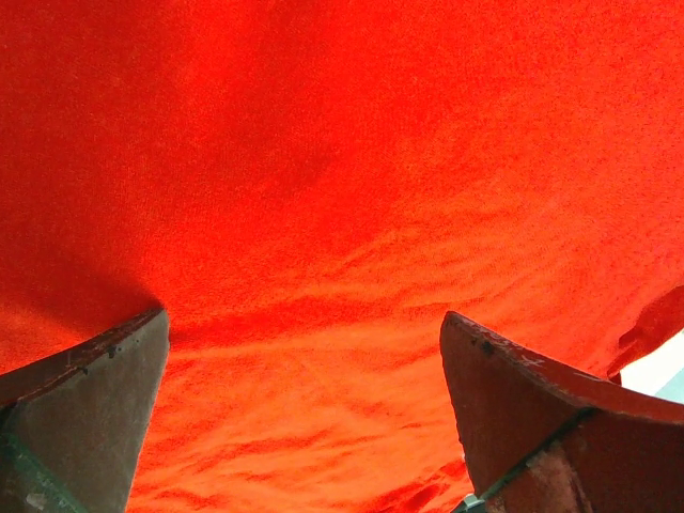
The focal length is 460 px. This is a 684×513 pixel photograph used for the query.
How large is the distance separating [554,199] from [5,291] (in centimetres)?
21.8

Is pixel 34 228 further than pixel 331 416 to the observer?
No

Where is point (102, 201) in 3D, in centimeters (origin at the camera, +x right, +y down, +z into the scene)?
(-6.2, -1.4, 11.3)

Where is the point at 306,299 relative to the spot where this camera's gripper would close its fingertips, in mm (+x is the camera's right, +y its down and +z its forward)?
(0, -4, 27)

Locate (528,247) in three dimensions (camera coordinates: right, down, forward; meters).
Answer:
(0.092, -0.004, 0.236)

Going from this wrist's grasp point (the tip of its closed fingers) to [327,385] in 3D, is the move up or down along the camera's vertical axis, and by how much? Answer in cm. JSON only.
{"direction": "down", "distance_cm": 4.2}

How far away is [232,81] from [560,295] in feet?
0.806

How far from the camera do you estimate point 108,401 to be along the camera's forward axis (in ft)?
0.331

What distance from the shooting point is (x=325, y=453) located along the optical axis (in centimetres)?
26.5

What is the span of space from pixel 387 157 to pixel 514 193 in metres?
0.077

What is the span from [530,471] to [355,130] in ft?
0.326

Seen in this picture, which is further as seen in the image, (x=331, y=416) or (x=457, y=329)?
(x=331, y=416)

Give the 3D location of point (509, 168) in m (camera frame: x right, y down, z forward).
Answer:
(0.066, -0.035, 0.189)

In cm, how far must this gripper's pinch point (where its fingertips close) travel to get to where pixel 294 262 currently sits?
2.2

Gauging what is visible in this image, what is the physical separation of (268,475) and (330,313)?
11.9 cm

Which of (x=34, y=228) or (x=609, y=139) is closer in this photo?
(x=34, y=228)

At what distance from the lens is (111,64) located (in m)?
0.097

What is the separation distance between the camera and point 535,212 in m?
0.220

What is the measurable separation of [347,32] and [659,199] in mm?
239

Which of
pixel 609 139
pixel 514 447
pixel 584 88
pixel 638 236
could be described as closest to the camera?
pixel 514 447

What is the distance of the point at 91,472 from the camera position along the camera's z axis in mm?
94

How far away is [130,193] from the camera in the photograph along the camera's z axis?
0.116 m

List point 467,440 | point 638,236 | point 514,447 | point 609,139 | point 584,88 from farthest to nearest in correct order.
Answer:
point 638,236
point 609,139
point 584,88
point 467,440
point 514,447

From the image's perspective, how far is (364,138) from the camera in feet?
0.472

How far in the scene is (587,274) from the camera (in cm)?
28.8

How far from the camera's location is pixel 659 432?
58 millimetres

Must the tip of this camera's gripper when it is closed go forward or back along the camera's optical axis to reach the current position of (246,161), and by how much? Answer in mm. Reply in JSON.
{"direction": "back", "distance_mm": 21}
